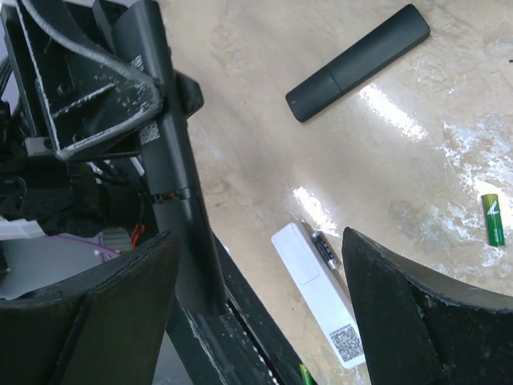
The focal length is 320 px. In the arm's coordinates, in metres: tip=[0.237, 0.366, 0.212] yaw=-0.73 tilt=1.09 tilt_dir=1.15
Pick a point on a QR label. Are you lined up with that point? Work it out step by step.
QR label: at (346, 338)
Spot straight below the gripper: (360, 237)
Offset right in the image: about -0.012 m
Offset up in the image: about -0.096 m
Image right, in the arm's axes = (cos(yaw), sin(yaw)) = (cos(-0.73), sin(-0.73)) = (0.745, -0.667)
Image up, in the arm's axes = (-sin(yaw), cos(yaw)) = (0.667, 0.745)
Move = offset right * image right + offset up * image up = -0.012 * (0.745, -0.667) + (-0.096) * (0.667, 0.745) = (-0.073, -0.064) m
Goal = tip + move = (0.237, 0.366) + (-0.073, -0.064) = (0.164, 0.302) m
Distance to move = sqrt((-0.073)^2 + (-0.064)^2) = 0.097 m
Lined up (within 0.02 m)? 0.097 >= 0.02, so no
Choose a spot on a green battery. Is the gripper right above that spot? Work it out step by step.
Green battery: at (490, 200)
Spot straight below the gripper: (360, 237)
Offset right in the image: about 0.110 m
Offset up in the image: about 0.030 m
Image right, in the arm's axes = (cos(yaw), sin(yaw)) = (cos(-0.73), sin(-0.73)) = (0.745, -0.667)
Image up, in the arm's axes = (-sin(yaw), cos(yaw)) = (0.667, 0.745)
Move = offset right * image right + offset up * image up = 0.110 * (0.745, -0.667) + 0.030 * (0.667, 0.745) = (0.102, -0.051) m
Goal = tip + move = (0.237, 0.366) + (0.102, -0.051) = (0.339, 0.315) m
Distance to move = sqrt(0.102^2 + (-0.051)^2) = 0.114 m
Lined up (within 0.02 m)? 0.114 >= 0.02, so no
